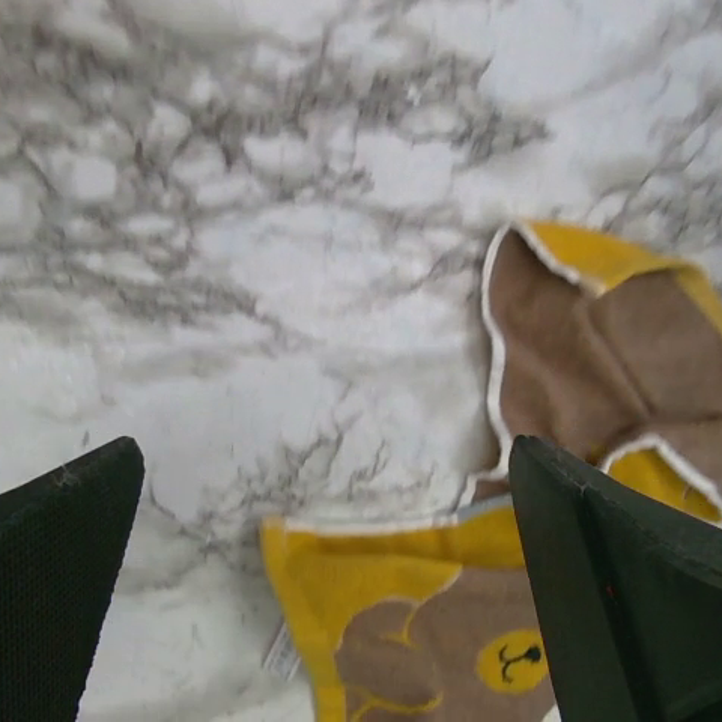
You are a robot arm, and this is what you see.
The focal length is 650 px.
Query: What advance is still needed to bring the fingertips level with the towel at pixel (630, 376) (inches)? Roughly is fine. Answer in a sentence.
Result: The along-axis distance from the fingertips to the towel at pixel (630, 376) works out to 6 inches.
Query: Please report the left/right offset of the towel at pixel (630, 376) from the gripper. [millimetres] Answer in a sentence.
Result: The lateral shift required before the jaws line up with the towel at pixel (630, 376) is 174 millimetres right.
